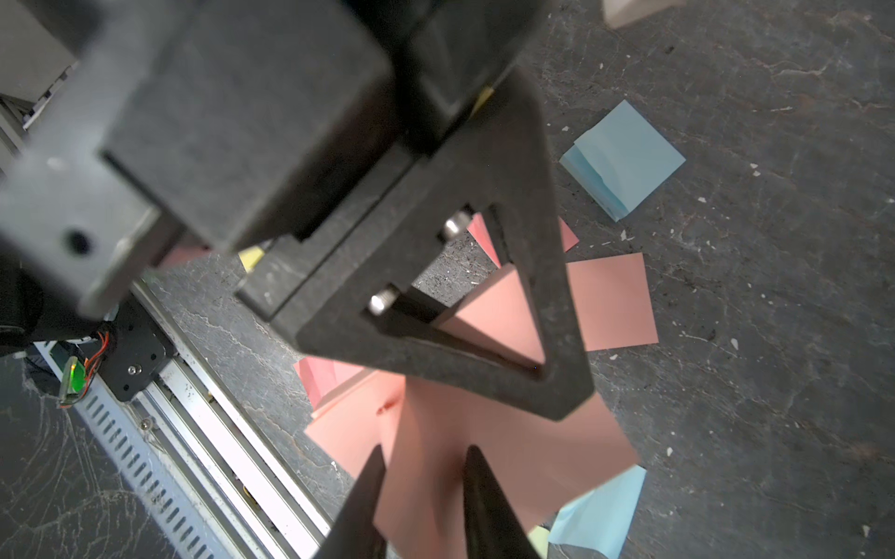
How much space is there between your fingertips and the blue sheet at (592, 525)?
26.6 cm

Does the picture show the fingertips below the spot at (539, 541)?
no

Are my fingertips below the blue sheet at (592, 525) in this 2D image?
no

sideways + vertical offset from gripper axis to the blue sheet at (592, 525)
right by 13.8 cm / down by 20.8 cm

